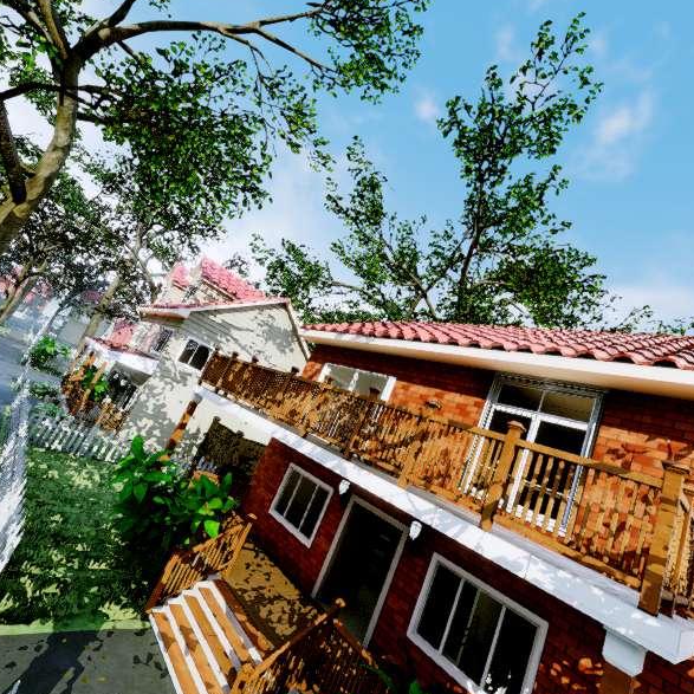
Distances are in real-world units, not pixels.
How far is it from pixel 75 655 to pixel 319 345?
8736mm

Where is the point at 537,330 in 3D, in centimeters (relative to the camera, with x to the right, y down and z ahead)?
(531, -46, 1035)

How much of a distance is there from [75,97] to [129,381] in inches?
561

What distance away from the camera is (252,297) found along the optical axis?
2055cm

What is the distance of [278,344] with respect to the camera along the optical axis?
2084 cm

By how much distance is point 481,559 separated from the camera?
6229 mm

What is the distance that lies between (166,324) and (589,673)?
1986 cm

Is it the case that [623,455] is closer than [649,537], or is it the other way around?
[649,537]

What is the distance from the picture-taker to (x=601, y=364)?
572cm

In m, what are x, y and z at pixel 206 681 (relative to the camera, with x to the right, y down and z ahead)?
(-1.95, 4.66, 5.39)

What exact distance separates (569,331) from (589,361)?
194 inches

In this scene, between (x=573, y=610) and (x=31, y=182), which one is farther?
(x=31, y=182)

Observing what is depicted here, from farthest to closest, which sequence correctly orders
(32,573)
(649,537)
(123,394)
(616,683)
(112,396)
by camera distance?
(112,396) > (123,394) > (32,573) > (649,537) > (616,683)

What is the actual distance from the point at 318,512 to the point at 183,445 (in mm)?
8531

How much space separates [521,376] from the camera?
7.15m

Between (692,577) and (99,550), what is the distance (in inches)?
386

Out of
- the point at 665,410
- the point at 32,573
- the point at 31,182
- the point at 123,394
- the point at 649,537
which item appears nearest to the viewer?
the point at 649,537

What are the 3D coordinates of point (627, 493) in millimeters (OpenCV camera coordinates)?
(4015, 2097, 5304)

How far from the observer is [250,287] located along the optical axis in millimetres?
20813

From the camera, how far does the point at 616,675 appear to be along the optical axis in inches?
104

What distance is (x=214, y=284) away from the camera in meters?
18.7

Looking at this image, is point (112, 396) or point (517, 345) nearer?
point (517, 345)

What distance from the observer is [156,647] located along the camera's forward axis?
605cm
